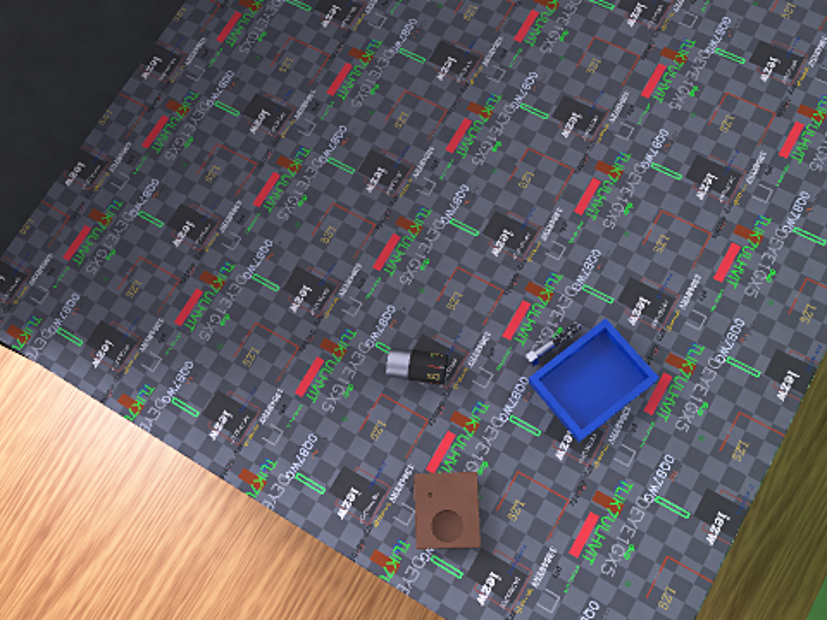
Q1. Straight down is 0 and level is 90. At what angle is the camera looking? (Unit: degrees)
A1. around 18 deg

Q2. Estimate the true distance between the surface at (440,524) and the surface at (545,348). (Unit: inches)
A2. around 8.4 inches

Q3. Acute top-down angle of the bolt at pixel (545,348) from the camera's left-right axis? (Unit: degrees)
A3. around 34 deg

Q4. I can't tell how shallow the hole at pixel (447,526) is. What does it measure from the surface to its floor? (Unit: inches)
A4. around 0.3 inches

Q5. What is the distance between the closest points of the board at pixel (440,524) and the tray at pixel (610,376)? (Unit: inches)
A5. around 4.0 inches

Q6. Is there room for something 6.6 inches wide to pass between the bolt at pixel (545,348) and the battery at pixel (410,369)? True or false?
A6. false

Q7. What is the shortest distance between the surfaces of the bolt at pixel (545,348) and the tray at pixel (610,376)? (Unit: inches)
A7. around 0.3 inches

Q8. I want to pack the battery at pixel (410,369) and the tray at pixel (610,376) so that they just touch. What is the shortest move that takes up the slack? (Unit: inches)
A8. around 3.4 inches

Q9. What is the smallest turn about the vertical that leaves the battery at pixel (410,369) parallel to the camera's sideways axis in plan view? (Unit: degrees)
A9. around 10 deg

